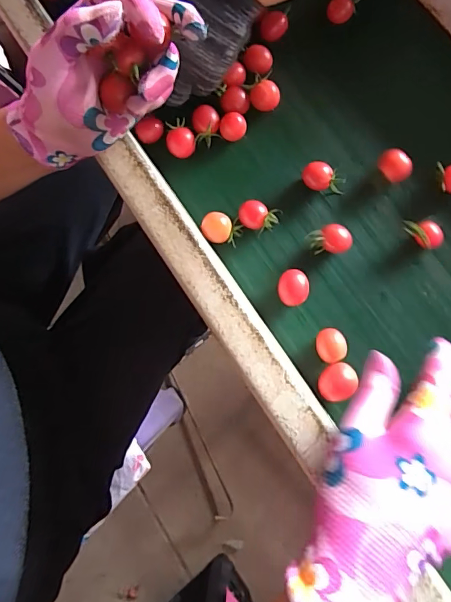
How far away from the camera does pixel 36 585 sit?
514 millimetres

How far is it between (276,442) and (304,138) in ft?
2.15

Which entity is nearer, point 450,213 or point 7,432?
point 7,432

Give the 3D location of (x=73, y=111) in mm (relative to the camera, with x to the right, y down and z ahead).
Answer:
(-100, -127, 267)

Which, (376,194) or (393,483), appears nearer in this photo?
(393,483)

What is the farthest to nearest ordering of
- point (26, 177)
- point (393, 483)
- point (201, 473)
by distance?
point (201, 473)
point (26, 177)
point (393, 483)

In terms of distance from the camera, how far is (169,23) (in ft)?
0.82

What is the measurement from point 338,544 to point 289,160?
279 mm

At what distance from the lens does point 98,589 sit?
0.92 meters

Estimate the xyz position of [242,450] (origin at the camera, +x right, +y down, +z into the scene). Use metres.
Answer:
(0.041, 0.269, 0.881)

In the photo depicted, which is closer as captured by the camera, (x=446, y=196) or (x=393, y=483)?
(x=393, y=483)

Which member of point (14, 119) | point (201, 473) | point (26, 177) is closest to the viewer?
point (14, 119)

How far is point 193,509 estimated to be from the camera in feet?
2.91

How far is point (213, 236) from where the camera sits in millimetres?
356

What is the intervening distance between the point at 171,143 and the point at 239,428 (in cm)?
63.9

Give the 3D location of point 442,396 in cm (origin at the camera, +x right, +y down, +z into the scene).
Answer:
(13.8, 5.6, 27.0)

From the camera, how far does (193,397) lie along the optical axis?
35.05 inches

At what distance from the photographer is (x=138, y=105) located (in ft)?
0.89

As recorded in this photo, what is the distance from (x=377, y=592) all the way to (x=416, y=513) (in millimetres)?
42

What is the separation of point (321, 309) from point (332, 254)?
0.159 feet

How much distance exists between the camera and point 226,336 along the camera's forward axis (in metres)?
0.32

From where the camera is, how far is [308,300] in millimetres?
363

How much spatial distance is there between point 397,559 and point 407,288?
19.0cm
